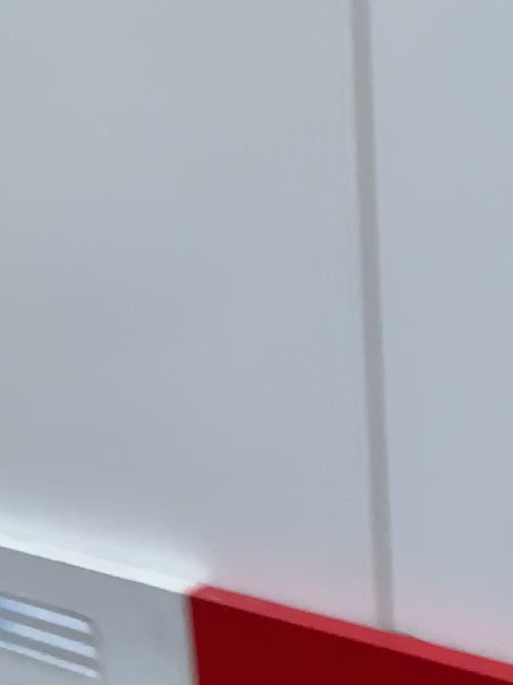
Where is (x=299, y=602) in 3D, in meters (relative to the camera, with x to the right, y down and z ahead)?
(0.03, 0.17, 0.77)

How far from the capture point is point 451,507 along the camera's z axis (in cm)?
69

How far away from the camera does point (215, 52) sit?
0.75 m

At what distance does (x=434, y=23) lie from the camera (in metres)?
0.65

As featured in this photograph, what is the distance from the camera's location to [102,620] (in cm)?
87

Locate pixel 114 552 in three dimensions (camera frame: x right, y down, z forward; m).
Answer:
(-0.11, 0.16, 0.89)

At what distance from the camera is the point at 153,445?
0.85m

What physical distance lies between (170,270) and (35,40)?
8.0 inches

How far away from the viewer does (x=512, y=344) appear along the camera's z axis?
644 millimetres

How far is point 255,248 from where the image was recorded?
76 cm

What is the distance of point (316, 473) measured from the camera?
0.75 meters

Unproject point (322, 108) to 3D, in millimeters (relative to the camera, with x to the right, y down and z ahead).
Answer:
(38, -136, 706)

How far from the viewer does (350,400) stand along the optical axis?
722 millimetres
